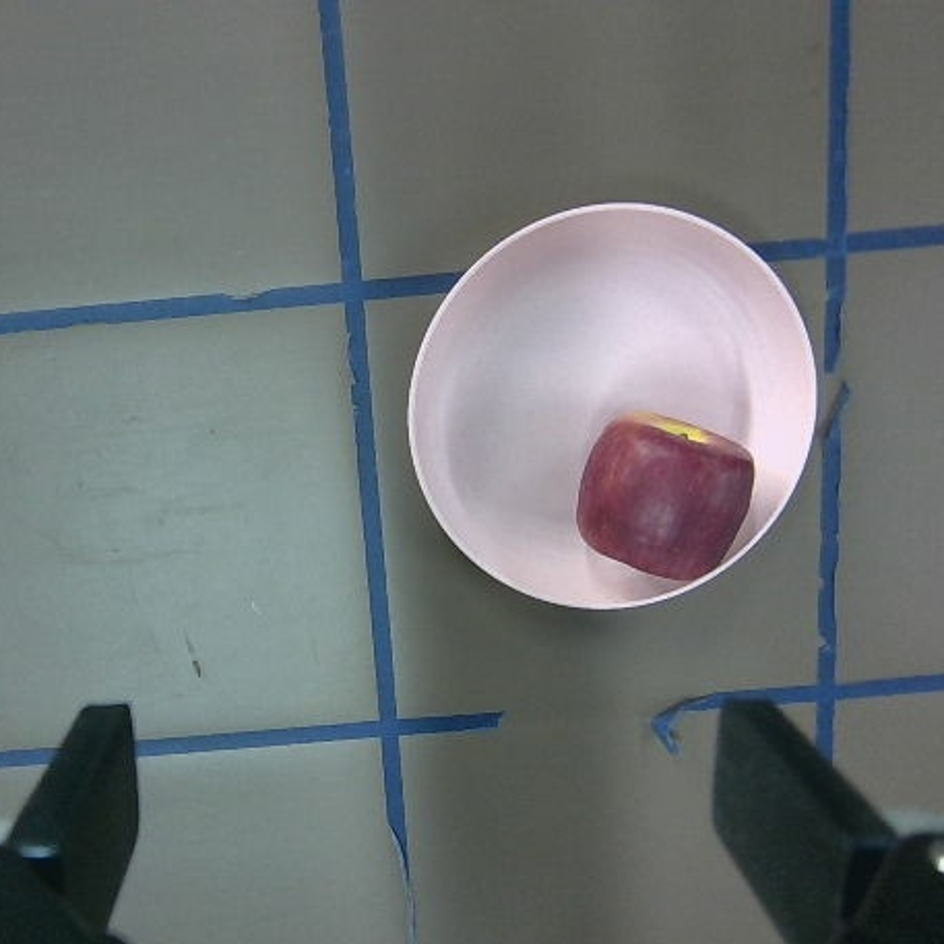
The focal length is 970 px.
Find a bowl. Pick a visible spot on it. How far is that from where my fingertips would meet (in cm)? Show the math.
Where the fingertips would meet: at (423, 726), depth ≈ 15.9 cm
Bowl: at (610, 310), depth ≈ 47.6 cm
Forward = object depth - fingertip depth = 47.6 - 15.9 = 31.7 cm
Right of the fingertips ≈ 11.5 cm
Down from the fingertips ≈ -12.8 cm
Distance = √(forward² + right² + down²) = √(31.7² + 11.5² + (-12.8)²) = 36.1 cm
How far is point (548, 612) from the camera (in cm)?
51.6
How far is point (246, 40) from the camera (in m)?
0.455
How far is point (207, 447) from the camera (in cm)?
49.7
